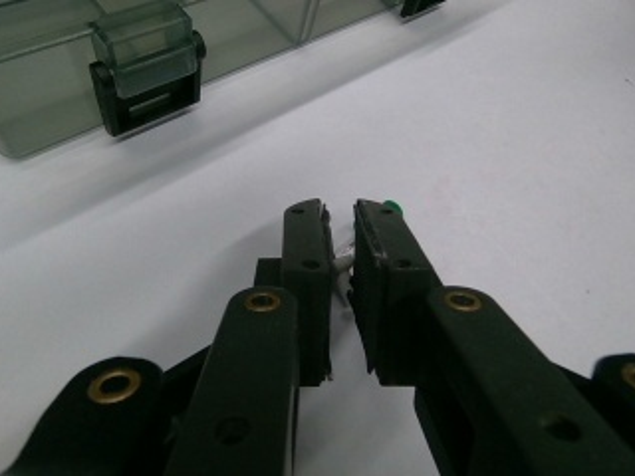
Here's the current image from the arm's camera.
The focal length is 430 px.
What distance separates the spot at (22, 427) from the camera? Answer in centimeters. Round it. Spell it out.
Answer: eight centimetres
Please tell me the depth of the spot at (520, 64) as seen from the camera. Answer in centimeters. Round it. Spell it out.
Answer: eighteen centimetres
I wonder if the spot at (449, 153) is further away from the camera than the spot at (304, 254). Answer yes or no.
Answer: yes
Checking: how far is the spot at (554, 201) from my camera right now? Answer in centimeters. Round it. Spell it out.
Answer: fourteen centimetres
